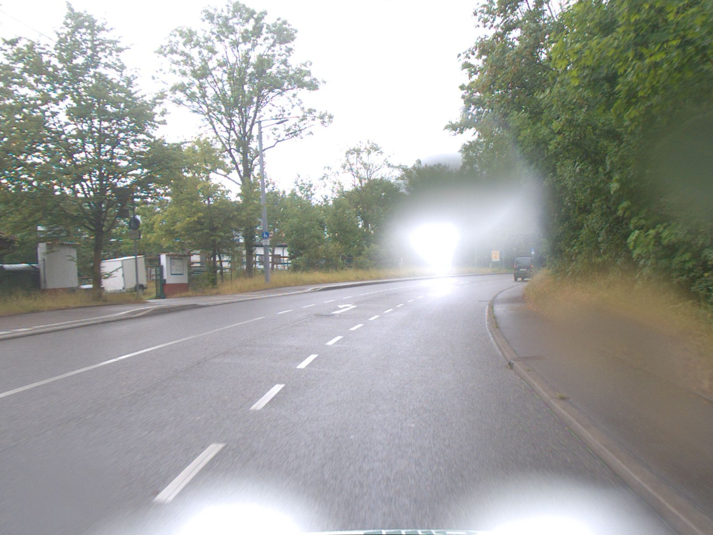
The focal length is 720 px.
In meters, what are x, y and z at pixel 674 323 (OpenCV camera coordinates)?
(4.54, 0.76, 10.13)

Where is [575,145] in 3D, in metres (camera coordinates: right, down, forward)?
(4.40, -2.33, 14.25)

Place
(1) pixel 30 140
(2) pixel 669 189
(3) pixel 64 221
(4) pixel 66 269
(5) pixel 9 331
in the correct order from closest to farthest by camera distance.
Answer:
(2) pixel 669 189 → (5) pixel 9 331 → (1) pixel 30 140 → (3) pixel 64 221 → (4) pixel 66 269

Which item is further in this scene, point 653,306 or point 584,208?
point 584,208

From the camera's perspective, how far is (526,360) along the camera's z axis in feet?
35.0

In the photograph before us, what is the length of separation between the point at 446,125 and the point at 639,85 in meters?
19.1

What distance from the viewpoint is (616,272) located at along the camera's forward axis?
15223 mm

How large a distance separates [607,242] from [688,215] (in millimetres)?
3911

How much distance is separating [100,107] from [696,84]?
19.8 m

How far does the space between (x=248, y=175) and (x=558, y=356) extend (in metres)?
35.8

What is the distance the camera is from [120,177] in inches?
1001

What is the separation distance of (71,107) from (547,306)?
51.2 ft

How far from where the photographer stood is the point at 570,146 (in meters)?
14.5

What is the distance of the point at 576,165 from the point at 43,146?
15.8 meters

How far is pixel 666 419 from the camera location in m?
6.34

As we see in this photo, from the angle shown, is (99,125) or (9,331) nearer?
(9,331)

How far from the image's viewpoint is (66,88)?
23690 millimetres

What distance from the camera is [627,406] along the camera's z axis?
279 inches

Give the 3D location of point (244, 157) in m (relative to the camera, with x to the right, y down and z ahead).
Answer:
(-6.59, -6.22, 42.88)

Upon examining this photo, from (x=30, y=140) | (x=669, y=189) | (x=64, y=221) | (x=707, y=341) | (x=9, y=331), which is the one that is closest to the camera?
(x=707, y=341)

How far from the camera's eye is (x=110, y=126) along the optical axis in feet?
79.5

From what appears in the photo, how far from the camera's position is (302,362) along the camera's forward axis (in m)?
10.9

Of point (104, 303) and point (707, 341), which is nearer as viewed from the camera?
point (707, 341)
